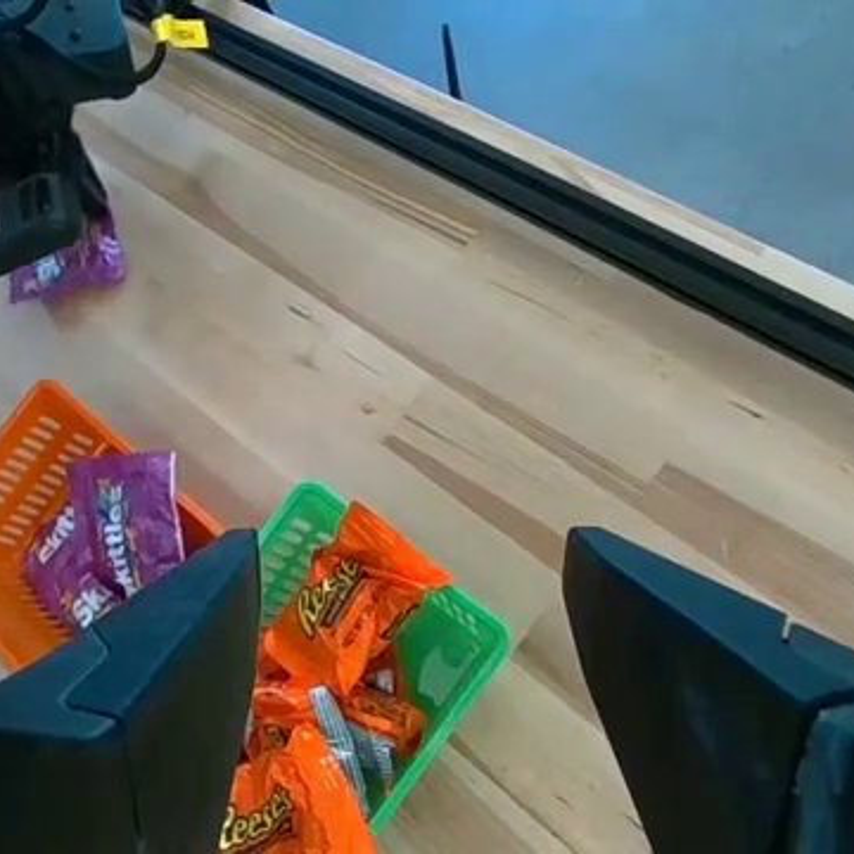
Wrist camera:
Operator: Hauling the orange-red packet at pixel column 373, row 577 over to the purple candy packet at pixel column 119, row 482, which side of the orange-red packet at pixel column 373, row 577 is the leading side, right or left?
Robot: Left.
Operator: Which side of the photo is the orange bucket at pixel column 3, row 499 on, right or left?
Robot: Left.
Operator: If the purple candy packet at pixel column 119, row 482 shifted slightly right in the frame, would the horizontal distance between the purple candy packet at pixel column 119, row 482 and the orange-red packet at pixel column 373, row 577 shrink?
Robot: Yes.
Operator: Would you need to subtract from the orange bucket at pixel column 3, row 499's x-coordinate to reach the centre's x?
Robot: No.
